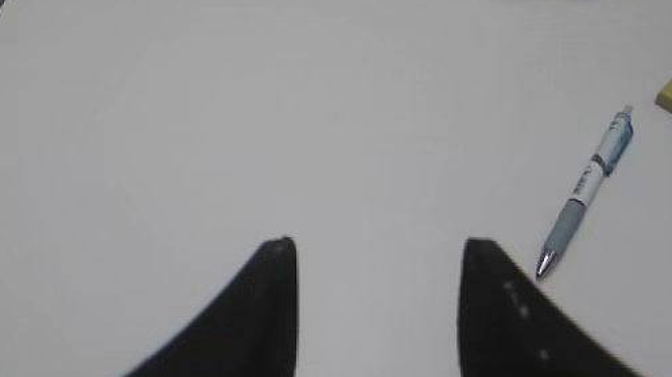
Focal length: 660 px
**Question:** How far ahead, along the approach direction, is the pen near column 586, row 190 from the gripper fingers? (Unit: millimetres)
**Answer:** 262

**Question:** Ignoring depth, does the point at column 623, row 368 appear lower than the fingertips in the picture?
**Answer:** yes

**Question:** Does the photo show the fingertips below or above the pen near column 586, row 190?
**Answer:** below

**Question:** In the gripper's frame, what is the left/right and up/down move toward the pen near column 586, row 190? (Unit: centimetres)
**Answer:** right 13.3; down 12.0

